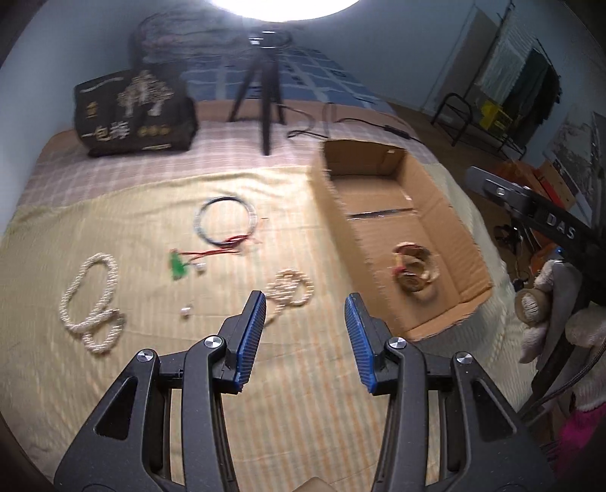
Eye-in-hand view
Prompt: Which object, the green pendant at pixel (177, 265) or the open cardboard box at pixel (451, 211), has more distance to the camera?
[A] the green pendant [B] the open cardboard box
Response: B

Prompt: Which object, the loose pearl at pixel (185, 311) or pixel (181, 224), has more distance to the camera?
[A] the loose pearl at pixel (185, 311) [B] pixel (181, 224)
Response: B

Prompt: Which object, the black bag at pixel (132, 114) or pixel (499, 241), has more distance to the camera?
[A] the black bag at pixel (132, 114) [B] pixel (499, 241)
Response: B

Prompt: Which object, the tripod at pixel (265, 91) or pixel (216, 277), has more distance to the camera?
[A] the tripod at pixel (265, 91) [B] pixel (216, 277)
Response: A

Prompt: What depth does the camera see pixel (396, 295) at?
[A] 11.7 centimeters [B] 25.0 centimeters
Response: B

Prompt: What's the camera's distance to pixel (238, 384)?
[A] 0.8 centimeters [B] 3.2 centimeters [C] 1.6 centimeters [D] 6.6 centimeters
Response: D

